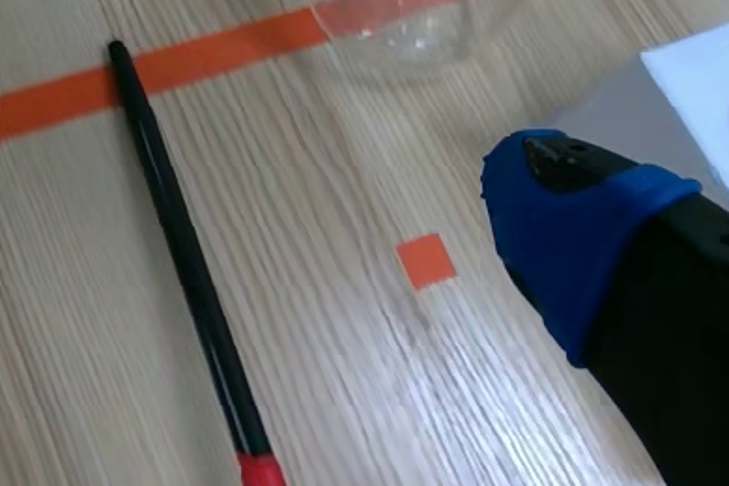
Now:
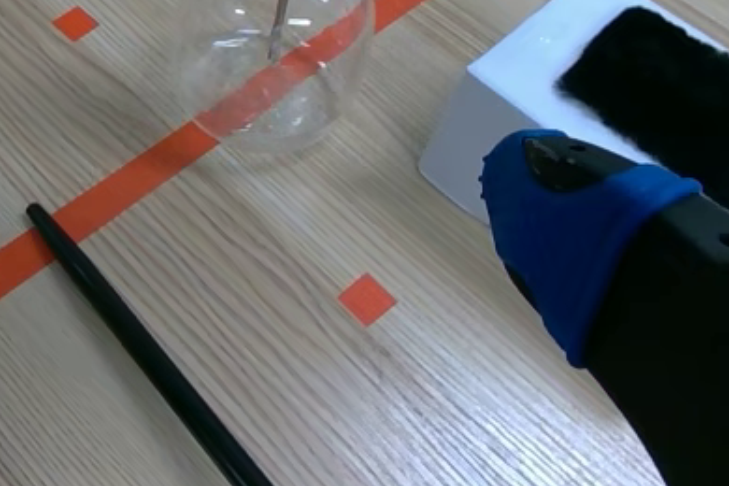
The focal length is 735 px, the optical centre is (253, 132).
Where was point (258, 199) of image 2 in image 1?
[350, 114]
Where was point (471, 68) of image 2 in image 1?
[645, 56]
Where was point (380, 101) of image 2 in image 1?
[520, 54]
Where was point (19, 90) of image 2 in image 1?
out of view
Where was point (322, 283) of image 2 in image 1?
[385, 226]
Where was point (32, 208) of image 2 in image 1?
[115, 44]
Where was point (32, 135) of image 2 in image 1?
out of view
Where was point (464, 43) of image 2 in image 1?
[641, 24]
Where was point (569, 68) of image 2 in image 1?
out of view
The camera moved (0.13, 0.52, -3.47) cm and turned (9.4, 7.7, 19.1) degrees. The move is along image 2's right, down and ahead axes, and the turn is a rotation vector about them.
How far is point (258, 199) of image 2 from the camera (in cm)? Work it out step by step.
Match in image 1: (350, 114)
Lens distortion: small
Without the rotation = (350, 114) rotated by (-9.4, -7.7, -19.1) degrees = (261, 218)
Parallax in y = 218 - 199 = 19 px
Pixels from centre = 218 - 132 = 86 px
Depth = (focal length · move down - pixels from centre · move ahead) / parallax = (735 · 0.52 - 86 · (-3.47)) / 19 = (382.2 - (-298.42)) / 19 = 680.62 / 19 = 35.8 cm
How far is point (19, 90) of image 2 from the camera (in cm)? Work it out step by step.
Match in image 1: out of view, so can't triangulate
Depth ≈ 37.7 cm
